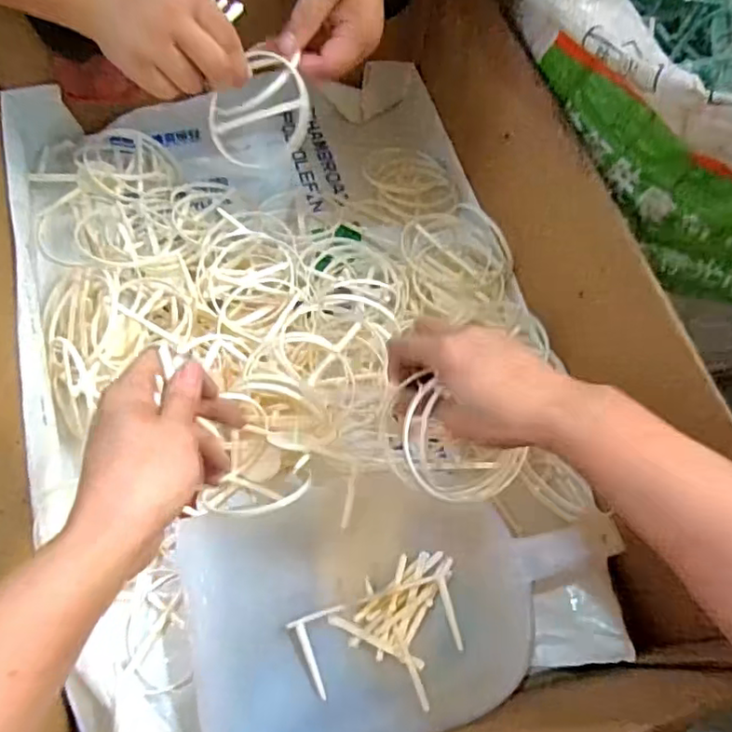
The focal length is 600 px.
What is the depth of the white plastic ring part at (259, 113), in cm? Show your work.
Opposite edges: (259, 48), (259, 169)
Actual span ~ 10.0 cm
Span in the image = 169 - 48 = 121 px
Depth = focal length * actual span / span in the image = 600 * 10.0 / 121 = 49.6 cm
